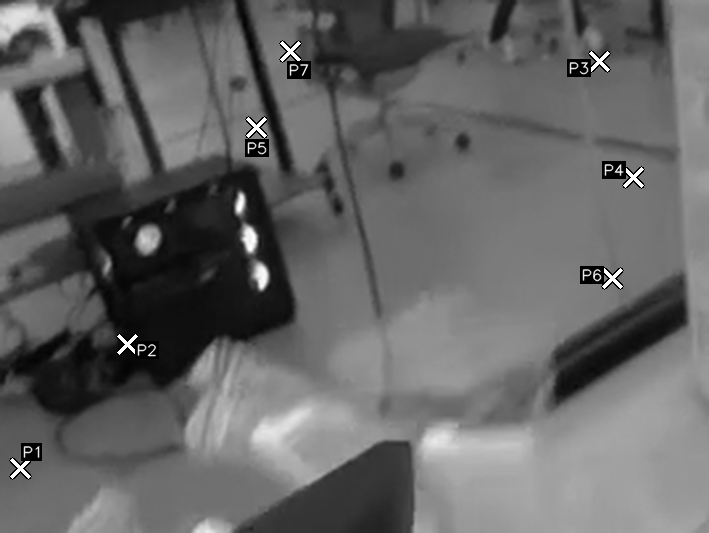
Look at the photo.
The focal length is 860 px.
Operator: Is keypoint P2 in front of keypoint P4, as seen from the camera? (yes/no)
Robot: Yes.
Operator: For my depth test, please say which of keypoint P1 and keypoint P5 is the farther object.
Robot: Keypoint P5.
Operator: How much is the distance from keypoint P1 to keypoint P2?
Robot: 42 cm.
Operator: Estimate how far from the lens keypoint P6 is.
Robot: 231 cm.
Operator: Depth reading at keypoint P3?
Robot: 465 cm.
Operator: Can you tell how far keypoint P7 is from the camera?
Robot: 378 cm.
